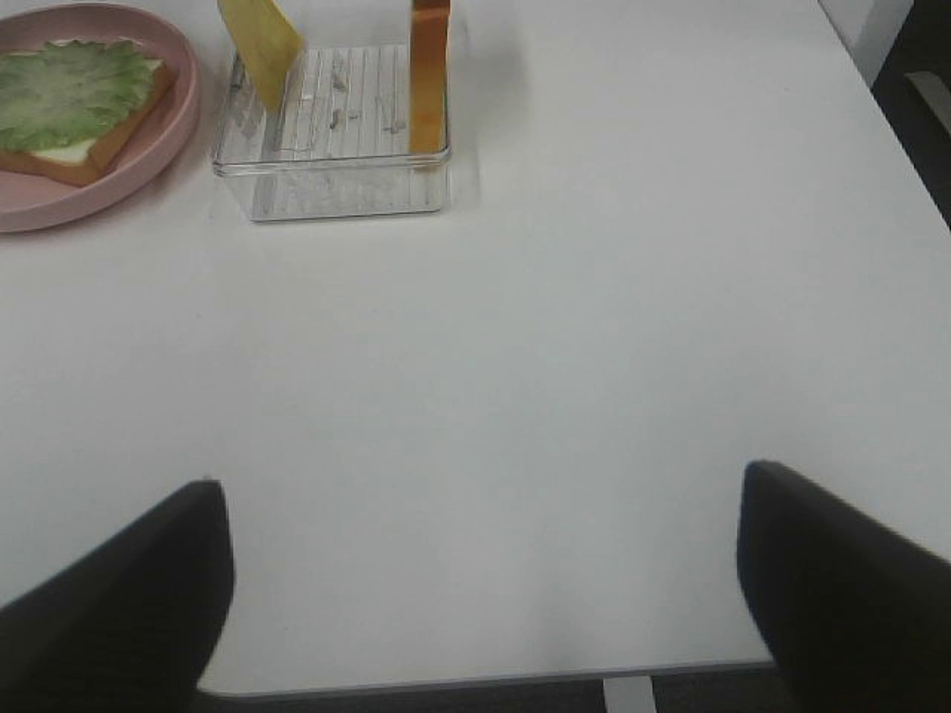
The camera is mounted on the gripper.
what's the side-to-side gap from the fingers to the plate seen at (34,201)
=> Maybe 10.1 in to the left.
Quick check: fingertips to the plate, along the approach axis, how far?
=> The plate: 13.9 in.
